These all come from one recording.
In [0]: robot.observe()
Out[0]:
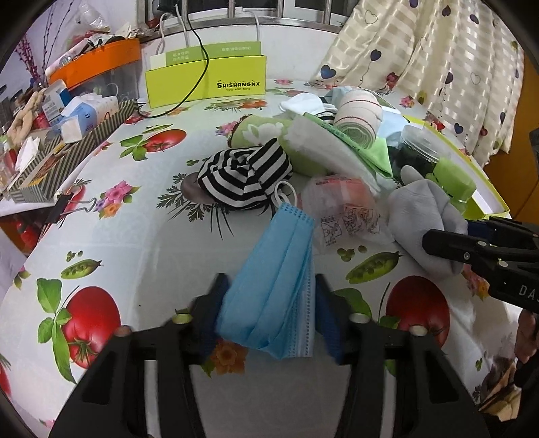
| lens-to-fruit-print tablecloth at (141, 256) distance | 5.4 inches |
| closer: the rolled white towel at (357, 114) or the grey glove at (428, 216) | The grey glove |
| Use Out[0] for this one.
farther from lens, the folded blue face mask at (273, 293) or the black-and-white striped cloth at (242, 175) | The black-and-white striped cloth |
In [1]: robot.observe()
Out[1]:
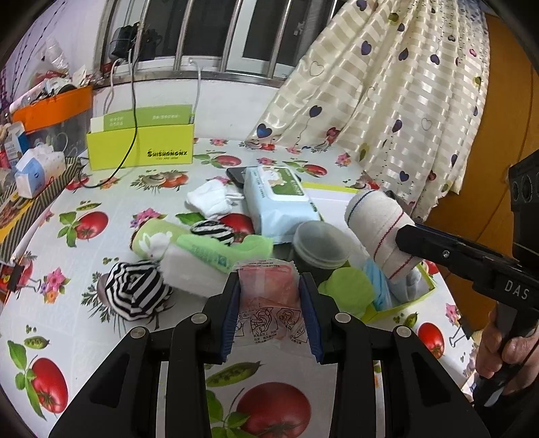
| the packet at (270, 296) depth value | 4.1 inches |
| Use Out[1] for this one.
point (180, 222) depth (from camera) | 11.5 inches |
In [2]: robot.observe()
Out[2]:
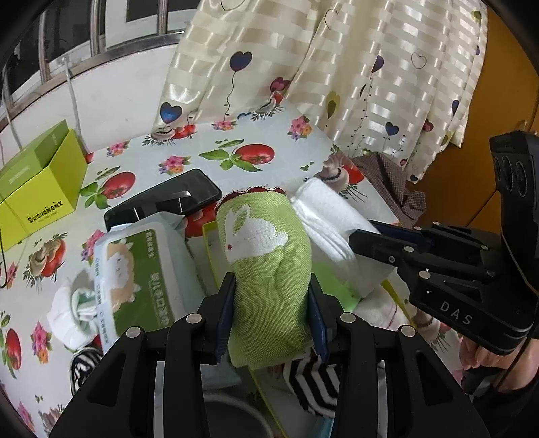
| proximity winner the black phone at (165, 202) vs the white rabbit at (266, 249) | The white rabbit |
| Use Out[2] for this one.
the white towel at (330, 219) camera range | 6.2 inches |
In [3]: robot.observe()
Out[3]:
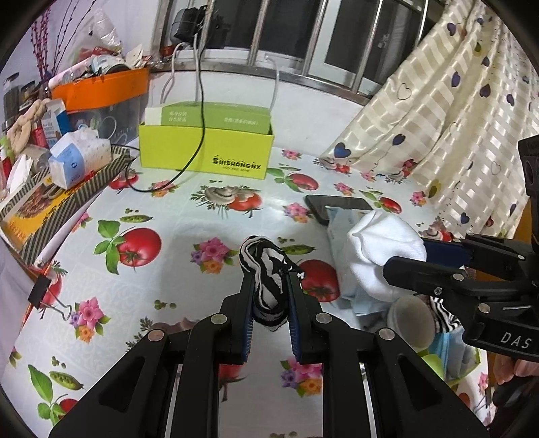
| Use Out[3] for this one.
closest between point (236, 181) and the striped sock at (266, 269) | The striped sock at (266, 269) |
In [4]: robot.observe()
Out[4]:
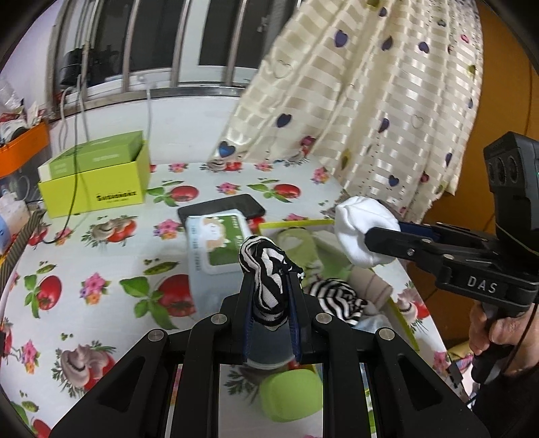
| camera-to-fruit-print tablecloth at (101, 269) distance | 9.4 inches |
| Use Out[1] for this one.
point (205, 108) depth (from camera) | 20.7 inches |
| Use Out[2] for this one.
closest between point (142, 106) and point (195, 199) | Point (195, 199) |
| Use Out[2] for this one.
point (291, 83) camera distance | 14.4 inches |
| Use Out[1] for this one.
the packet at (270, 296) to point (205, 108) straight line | 23.6 inches |
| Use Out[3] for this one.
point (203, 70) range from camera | 16.2 inches |
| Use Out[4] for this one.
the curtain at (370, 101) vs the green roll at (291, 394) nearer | The green roll |
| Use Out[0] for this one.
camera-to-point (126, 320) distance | 4.1 inches |
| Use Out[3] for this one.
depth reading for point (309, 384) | 6.3 inches |
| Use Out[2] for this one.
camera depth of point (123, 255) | 5.2 inches |
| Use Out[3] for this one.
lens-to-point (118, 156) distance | 13.0 inches |
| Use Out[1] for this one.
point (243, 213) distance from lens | 13.4 inches |
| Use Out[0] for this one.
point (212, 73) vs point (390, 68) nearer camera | Point (212, 73) |
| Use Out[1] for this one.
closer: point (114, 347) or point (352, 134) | Point (114, 347) |
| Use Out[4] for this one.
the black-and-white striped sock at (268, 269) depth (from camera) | 4.6 inches |
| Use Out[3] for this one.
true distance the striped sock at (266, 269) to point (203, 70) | 21.8 inches |
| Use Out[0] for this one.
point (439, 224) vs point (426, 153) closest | Point (439, 224) |
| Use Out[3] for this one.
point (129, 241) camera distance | 9.4 inches |
